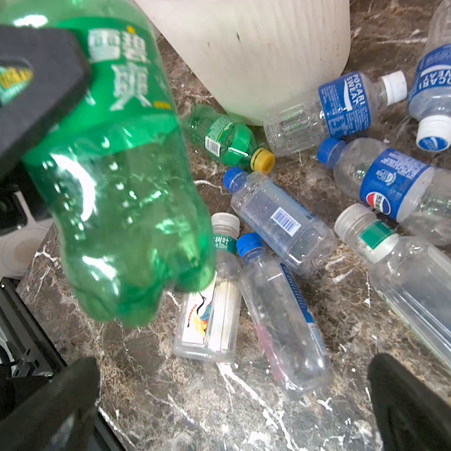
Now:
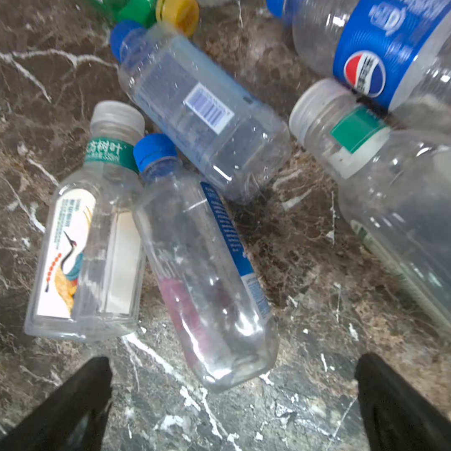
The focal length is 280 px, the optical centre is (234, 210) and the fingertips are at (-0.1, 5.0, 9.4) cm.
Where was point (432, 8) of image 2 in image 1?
[411, 172]
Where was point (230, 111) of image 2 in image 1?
[298, 223]
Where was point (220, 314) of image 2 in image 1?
[291, 355]
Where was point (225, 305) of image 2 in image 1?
[295, 349]
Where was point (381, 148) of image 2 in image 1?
[394, 245]
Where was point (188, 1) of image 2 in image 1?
[270, 156]
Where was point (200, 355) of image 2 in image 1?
[282, 372]
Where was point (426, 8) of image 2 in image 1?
[407, 173]
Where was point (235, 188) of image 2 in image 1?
[302, 268]
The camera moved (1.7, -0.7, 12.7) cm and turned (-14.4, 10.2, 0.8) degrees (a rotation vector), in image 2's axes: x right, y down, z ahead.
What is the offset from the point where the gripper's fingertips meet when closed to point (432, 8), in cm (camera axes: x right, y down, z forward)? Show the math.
In image 1: (411, 172)
Lens distortion: small, but non-square pixels can throw off triangulation
Estimated depth ~ 13.6 cm
Right of the camera ~ 9.7 cm
Down from the camera ~ -9.2 cm
Offset = (right, down, depth) - fingertips = (9.7, -9.2, 13.6) - (-0.1, 5.0, 9.4) = (9.8, -14.2, 4.2) cm
Would the fingertips close on that exact spot? no
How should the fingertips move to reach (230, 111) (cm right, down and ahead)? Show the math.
In image 1: (298, 223)
Lens distortion: small, but non-square pixels can throw off triangulation
Estimated depth ~ 16.4 cm
Right of the camera ~ -0.2 cm
Down from the camera ~ -5.5 cm
Offset = (right, down, depth) - fingertips = (-0.2, -5.5, 16.4) - (-0.1, 5.0, 9.4) = (-0.1, -10.5, 7.0) cm
Would the fingertips close on that exact spot? no
